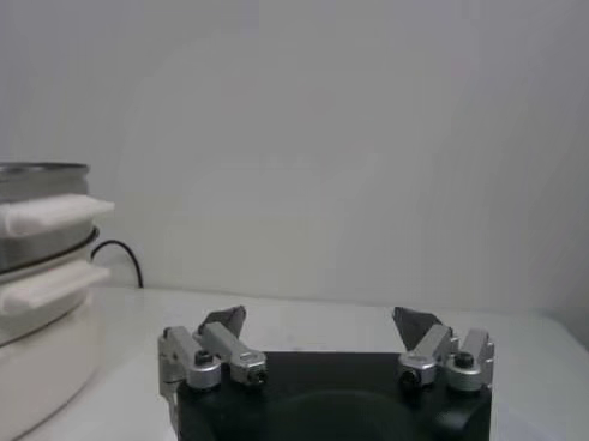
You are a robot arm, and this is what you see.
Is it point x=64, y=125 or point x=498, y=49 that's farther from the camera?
point x=64, y=125
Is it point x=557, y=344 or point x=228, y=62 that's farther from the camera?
point x=228, y=62
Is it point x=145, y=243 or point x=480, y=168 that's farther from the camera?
point x=145, y=243
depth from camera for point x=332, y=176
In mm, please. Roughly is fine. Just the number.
561
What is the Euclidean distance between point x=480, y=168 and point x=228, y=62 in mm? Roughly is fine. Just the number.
382
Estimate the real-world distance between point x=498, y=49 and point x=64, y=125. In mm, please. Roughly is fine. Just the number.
662
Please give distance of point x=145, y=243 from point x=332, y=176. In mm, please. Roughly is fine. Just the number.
330
